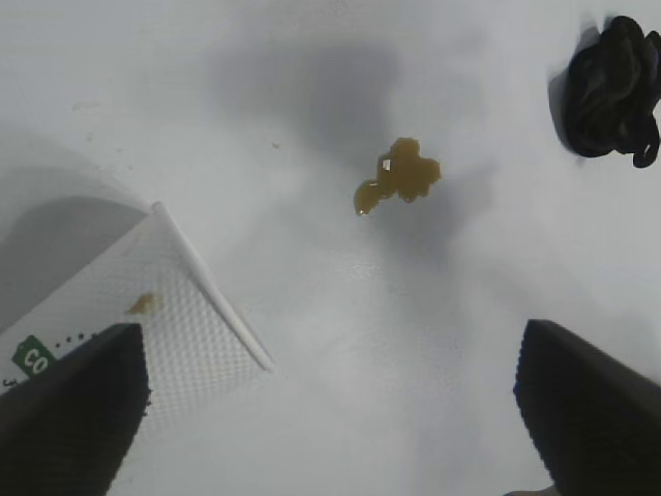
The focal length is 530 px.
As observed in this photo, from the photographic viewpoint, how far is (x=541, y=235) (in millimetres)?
386

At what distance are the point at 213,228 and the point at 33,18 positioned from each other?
117 millimetres

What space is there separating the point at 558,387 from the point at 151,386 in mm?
130

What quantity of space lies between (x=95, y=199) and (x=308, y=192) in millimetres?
104

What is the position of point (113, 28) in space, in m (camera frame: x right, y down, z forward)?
(-0.095, -0.096, 0.235)

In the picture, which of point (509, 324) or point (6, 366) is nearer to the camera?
point (6, 366)

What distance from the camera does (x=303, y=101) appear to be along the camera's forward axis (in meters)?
0.28

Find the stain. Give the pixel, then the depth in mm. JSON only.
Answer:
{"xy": [398, 174], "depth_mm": 315}

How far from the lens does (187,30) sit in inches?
9.83

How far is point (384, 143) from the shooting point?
0.31 metres

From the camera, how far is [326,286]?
30.1 centimetres

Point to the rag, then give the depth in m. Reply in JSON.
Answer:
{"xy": [610, 88], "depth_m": 0.370}

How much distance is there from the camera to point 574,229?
0.41 m

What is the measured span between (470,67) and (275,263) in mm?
175

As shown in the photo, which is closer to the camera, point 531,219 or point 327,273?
point 327,273

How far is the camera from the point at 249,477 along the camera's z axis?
0.989 ft

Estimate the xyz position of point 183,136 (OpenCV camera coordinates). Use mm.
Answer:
(-70, -54, 256)

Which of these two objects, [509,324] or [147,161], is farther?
[509,324]

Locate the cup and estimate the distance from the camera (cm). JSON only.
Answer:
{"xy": [156, 298], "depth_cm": 18.0}

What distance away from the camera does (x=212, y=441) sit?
28.9 cm
